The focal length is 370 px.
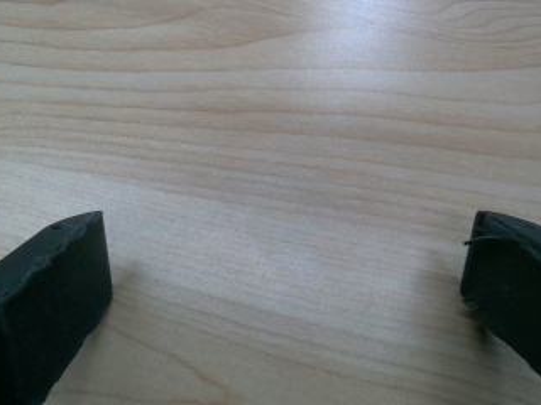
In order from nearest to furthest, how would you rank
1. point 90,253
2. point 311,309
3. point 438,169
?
point 90,253 → point 311,309 → point 438,169

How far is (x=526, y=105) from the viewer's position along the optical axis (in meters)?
0.127

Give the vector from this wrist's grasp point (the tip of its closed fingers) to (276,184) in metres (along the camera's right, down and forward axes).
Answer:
(-0.002, -0.012, -0.003)

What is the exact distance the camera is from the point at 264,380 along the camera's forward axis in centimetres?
8.6

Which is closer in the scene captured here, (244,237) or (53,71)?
(244,237)

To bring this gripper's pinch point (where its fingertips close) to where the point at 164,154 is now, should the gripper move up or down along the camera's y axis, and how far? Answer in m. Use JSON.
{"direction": "up", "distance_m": 0.021}

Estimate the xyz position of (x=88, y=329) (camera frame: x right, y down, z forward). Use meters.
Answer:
(-0.038, 0.027, 0.075)

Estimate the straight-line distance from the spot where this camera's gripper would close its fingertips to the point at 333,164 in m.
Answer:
0.024

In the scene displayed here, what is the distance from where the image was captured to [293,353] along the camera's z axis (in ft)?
0.293

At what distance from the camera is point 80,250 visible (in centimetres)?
7.1

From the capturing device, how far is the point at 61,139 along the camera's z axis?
0.115m

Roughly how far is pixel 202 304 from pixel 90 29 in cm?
11.6

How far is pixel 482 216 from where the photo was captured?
8.0 centimetres

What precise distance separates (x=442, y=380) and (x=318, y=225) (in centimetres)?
4.8

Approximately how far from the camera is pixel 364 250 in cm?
10.2

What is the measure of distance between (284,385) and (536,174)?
0.097 m

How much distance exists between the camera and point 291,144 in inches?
4.59

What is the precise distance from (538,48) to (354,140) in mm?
85

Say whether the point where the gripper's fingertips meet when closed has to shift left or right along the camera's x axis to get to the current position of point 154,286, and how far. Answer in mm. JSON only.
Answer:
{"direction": "left", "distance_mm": 34}

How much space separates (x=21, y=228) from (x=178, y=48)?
0.082 m

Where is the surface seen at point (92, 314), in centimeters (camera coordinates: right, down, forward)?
(-3.9, 2.4, 7.7)

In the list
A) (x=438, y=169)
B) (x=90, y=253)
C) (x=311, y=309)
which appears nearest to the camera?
(x=90, y=253)

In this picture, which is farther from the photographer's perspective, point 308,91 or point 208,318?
point 308,91

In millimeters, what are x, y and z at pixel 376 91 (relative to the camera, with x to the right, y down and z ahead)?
(36, -38, 128)

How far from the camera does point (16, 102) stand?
0.121m

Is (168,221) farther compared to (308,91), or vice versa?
(308,91)

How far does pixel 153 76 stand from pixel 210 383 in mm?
101
